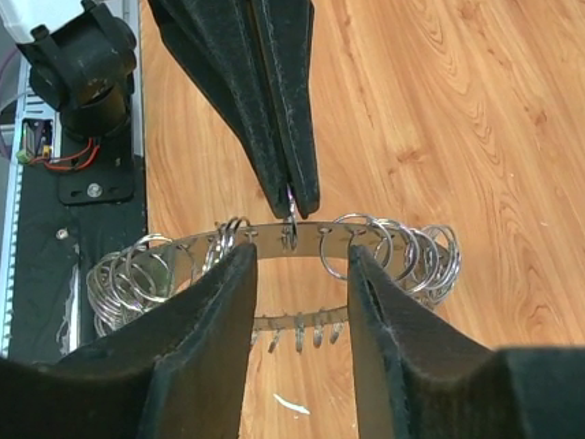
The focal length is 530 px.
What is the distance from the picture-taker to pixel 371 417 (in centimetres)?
9.2

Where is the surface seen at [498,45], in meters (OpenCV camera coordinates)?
(0.270, -0.228, 0.671)

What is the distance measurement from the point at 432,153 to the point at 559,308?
20.8cm

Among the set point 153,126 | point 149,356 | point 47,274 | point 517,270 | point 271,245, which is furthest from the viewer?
point 153,126

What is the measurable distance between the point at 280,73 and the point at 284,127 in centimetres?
1.4

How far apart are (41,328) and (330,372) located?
0.25m

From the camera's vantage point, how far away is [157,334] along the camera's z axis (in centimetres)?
8.6

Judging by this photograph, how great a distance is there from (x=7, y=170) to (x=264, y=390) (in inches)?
13.16

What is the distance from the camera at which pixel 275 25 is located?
12.7cm

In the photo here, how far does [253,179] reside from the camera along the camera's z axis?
1.832 feet

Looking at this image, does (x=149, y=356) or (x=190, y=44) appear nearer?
(x=149, y=356)

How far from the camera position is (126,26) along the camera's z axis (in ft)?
1.57

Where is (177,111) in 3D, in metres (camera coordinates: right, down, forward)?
(-0.127, -0.120, 0.590)

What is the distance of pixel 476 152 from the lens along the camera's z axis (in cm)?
59.4

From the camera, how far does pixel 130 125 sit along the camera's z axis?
0.57m

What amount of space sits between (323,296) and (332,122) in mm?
203

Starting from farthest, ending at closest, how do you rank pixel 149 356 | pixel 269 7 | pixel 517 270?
pixel 517 270 → pixel 269 7 → pixel 149 356

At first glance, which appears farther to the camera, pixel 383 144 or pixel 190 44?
pixel 383 144

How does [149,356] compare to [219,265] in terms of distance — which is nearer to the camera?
[149,356]

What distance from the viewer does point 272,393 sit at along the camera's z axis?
1.534 feet

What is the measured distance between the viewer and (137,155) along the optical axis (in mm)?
559

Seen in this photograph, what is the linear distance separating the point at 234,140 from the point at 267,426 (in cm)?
28.8

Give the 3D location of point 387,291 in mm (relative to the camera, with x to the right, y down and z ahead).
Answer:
(19, 14, 106)
